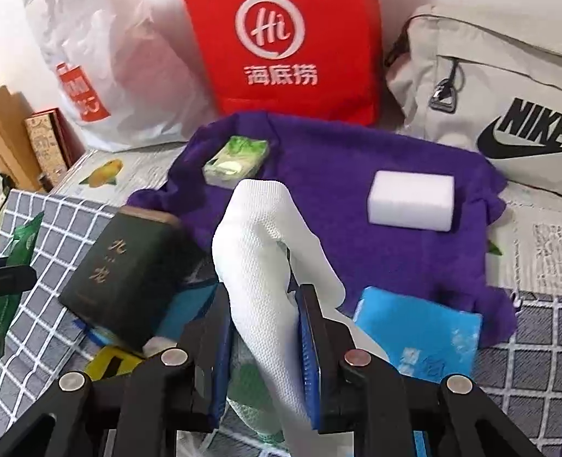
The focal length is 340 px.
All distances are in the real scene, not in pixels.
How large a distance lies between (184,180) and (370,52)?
260 millimetres

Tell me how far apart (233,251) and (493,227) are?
0.970 feet

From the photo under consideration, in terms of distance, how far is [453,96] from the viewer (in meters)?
0.314

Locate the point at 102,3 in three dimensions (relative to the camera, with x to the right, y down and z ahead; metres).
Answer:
(-0.218, -0.275, 0.300)

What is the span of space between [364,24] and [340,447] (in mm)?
368

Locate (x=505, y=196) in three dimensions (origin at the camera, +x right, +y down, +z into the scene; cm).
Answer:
(25.4, -3.1, 31.7)

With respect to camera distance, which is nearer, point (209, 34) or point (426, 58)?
point (426, 58)

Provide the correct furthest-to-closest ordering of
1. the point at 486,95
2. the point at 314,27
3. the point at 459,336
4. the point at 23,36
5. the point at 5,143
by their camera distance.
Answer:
the point at 5,143
the point at 23,36
the point at 314,27
the point at 486,95
the point at 459,336

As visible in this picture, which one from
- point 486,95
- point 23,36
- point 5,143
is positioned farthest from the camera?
point 5,143

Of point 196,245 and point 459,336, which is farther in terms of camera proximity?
point 196,245

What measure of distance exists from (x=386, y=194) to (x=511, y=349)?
0.600 ft

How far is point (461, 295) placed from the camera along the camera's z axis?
0.730 feet

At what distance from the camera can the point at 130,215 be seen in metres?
0.304

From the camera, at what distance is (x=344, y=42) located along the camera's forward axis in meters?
0.327

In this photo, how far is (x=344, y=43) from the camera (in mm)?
328

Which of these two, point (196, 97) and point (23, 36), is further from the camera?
point (23, 36)

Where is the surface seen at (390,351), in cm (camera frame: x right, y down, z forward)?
(6.7, 7.5, 18.8)

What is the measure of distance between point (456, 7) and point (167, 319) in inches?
17.65

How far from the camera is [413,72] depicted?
34.6 centimetres

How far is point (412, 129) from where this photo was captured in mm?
372

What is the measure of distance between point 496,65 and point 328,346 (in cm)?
35.2

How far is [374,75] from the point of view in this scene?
36.7 centimetres

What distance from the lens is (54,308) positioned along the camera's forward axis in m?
0.310
